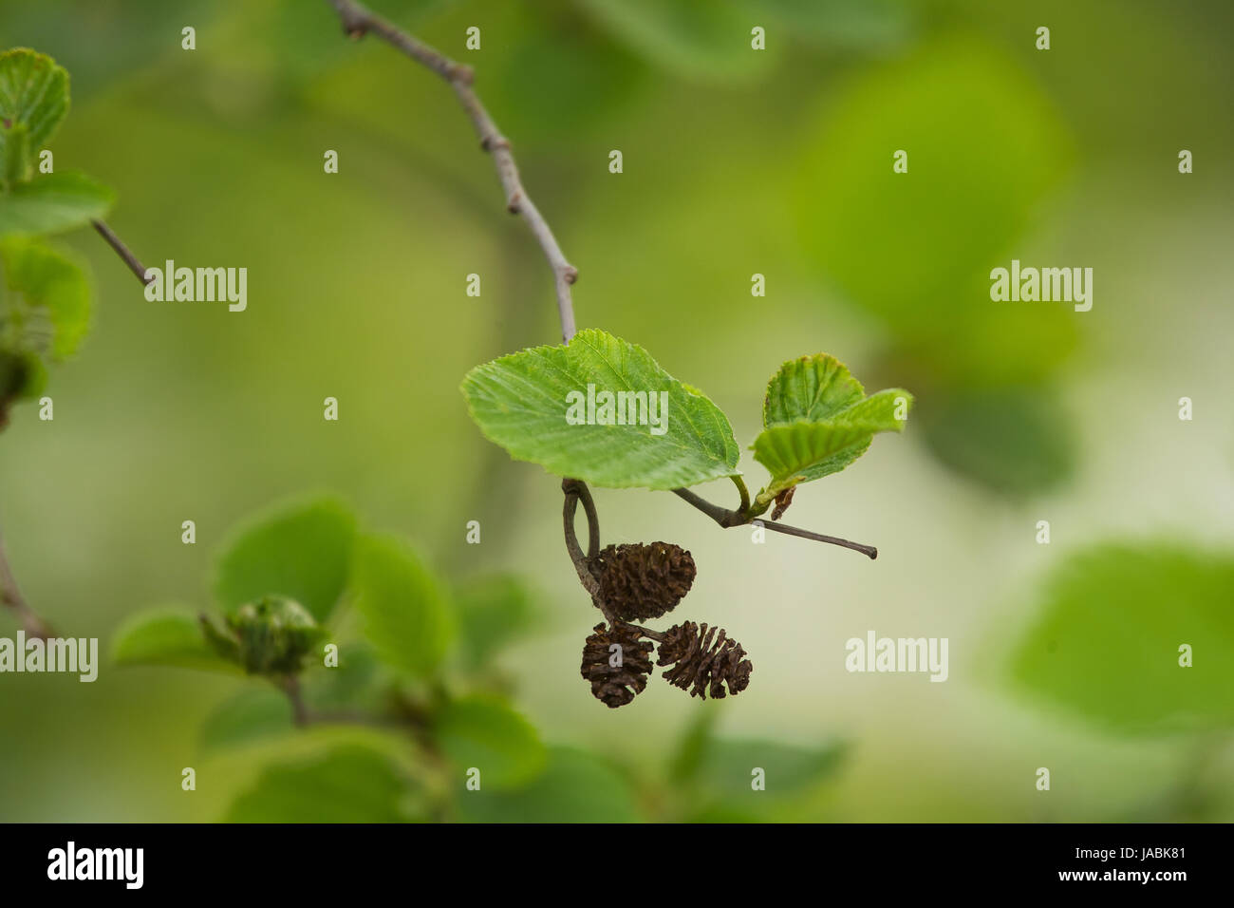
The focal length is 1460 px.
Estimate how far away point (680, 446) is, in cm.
23.4
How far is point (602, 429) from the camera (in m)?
0.232
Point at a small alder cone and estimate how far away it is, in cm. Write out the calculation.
Pixel: (643, 578)
Edge pixels: (599, 582), (694, 574)
Apparent size = √((694 − 599)² + (582 − 574)²) = 95 px
Physical size ≈ 1.6 cm
Distance from the camera = focal length × physical size / apparent size = 1460 × 1.6 / 95 = 24.6 cm
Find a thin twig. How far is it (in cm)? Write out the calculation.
Pixel: (769, 524)
Edge pixels: (673, 489), (877, 554)
Apparent size = √((877 − 673)² + (554 − 489)²) = 214 px
Physical size ≈ 3.4 cm
Distance from the camera = focal length × physical size / apparent size = 1460 × 3.4 / 214 = 23.2 cm
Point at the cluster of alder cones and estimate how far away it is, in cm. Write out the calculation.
Pixel: (678, 646)
Edge pixels: (599, 554), (706, 698)
Apparent size = √((706 − 599)² + (698 − 554)²) = 179 px
Physical size ≈ 3.0 cm
Distance from the camera = focal length × physical size / apparent size = 1460 × 3.0 / 179 = 24.5 cm
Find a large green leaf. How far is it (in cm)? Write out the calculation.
Pixel: (591, 446)
Edge pixels: (463, 379), (737, 451)
Apparent size = √((737 − 463)² + (451 − 379)²) = 283 px
Physical size ≈ 4.6 cm
Distance from the camera = focal length × physical size / apparent size = 1460 × 4.6 / 283 = 23.7 cm
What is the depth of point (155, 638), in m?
0.327
